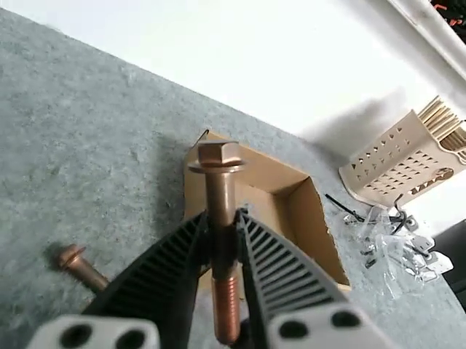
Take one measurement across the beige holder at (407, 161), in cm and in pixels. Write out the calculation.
Actual size ~ 12.3 cm
Edges: (388, 129), (424, 191)
Size in pixels = sqrt((424 - 388)**2 + (191 - 129)**2) = 72 px
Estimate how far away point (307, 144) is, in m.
0.597
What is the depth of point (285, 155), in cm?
51.8
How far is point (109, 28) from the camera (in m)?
0.385
